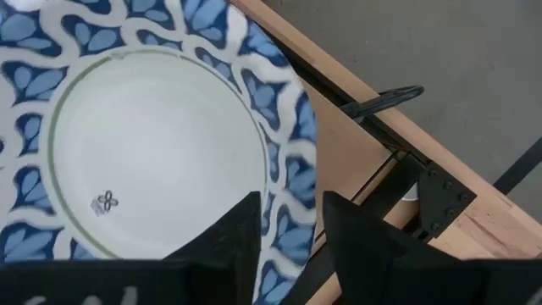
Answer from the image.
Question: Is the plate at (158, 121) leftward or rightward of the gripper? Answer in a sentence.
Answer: I'm going with left.

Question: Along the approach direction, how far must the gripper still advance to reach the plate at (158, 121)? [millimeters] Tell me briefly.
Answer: Approximately 47 mm.

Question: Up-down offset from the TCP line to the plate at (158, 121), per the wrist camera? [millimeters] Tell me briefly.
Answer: Target offset 21 mm up.

